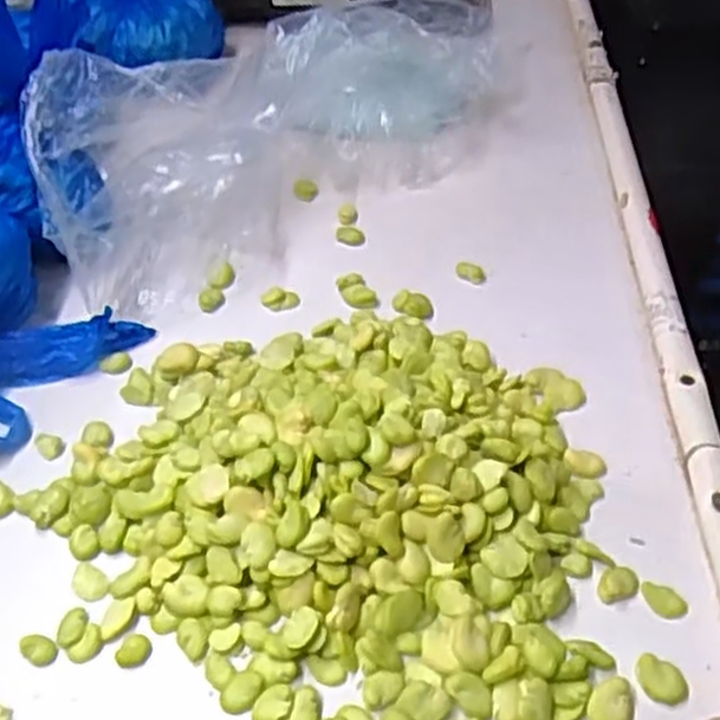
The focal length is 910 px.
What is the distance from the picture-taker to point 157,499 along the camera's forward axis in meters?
0.538

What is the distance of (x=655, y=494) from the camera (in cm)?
57.7

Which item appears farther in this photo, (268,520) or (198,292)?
(198,292)

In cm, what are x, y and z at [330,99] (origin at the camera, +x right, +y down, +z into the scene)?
(-2.6, -23.0, 80.6)

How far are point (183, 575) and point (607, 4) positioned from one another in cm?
87.5

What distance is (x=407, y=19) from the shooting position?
795 mm

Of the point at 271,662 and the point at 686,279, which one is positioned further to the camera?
the point at 686,279

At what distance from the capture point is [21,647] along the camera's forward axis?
0.494m

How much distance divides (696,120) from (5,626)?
3.041 ft

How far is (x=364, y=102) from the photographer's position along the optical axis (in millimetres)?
802

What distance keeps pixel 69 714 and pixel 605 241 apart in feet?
1.781

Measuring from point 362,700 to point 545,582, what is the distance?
12.1cm

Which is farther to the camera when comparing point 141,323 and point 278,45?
point 278,45

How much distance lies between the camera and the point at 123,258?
0.689 m

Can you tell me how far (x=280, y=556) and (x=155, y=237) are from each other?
1.014 feet

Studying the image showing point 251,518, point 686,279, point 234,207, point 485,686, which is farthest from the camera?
point 686,279

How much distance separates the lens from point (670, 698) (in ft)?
1.572

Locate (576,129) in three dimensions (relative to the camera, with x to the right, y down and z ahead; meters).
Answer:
(0.206, -0.219, 0.867)

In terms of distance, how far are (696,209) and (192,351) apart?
0.769m

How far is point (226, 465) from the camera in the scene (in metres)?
0.531

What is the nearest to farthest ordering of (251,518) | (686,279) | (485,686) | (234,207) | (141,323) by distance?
(485,686)
(251,518)
(141,323)
(234,207)
(686,279)

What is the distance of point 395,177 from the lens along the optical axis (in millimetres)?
819

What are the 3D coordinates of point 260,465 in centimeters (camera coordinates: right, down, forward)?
(-5.7, 6.1, 51.9)
